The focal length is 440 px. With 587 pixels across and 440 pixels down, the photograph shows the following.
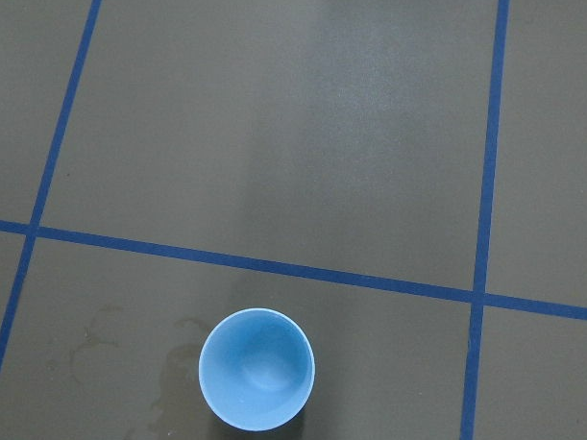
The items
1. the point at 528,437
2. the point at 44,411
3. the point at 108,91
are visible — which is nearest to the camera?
the point at 528,437

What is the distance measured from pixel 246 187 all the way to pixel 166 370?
17.2cm

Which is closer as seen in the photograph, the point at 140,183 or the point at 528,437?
the point at 528,437

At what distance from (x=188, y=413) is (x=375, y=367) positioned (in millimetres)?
159

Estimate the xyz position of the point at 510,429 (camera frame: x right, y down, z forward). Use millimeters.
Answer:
(171, 165, 349)

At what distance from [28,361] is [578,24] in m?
0.58

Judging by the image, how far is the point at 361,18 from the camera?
42.3 cm

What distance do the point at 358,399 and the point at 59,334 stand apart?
0.868 feet

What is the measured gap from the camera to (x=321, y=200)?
1.292 feet

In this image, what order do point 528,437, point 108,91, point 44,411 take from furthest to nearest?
point 108,91 → point 44,411 → point 528,437

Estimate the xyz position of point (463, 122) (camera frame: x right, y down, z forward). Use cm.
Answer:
(15.2, -8.7, 39.7)

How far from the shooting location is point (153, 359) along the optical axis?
0.38m

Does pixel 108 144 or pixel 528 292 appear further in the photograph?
pixel 108 144

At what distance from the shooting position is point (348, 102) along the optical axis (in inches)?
16.10

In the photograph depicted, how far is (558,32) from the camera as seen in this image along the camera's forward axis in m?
0.41

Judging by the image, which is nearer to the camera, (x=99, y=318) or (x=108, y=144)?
(x=99, y=318)

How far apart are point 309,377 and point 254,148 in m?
0.21

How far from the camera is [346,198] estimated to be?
0.39m

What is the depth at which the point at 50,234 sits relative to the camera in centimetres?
40.6

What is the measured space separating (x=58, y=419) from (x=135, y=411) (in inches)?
2.68

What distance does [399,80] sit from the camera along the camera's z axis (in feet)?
1.34

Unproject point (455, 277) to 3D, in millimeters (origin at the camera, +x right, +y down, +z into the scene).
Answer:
(136, 48, 373)

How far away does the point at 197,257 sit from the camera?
0.39 metres
